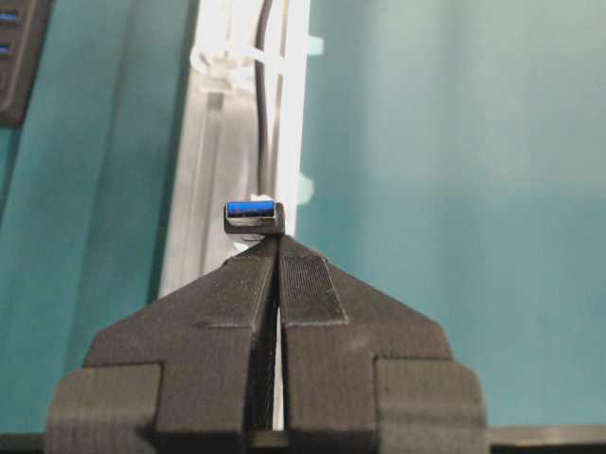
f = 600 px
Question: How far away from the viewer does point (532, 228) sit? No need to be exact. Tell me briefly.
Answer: 33 cm or so.

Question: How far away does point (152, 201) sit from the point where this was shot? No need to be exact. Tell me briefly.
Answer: Depth: 31 cm.

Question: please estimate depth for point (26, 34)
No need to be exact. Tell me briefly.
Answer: Looks like 32 cm.

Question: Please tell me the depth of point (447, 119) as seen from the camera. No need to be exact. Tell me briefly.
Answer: Maybe 34 cm.

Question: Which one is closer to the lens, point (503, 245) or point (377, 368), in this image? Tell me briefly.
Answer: Should be point (377, 368).

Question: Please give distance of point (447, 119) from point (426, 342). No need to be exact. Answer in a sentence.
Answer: I get 28 cm.

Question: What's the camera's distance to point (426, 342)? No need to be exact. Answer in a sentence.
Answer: Its depth is about 8 cm.

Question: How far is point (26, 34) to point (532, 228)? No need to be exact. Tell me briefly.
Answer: Around 29 cm, point to point.

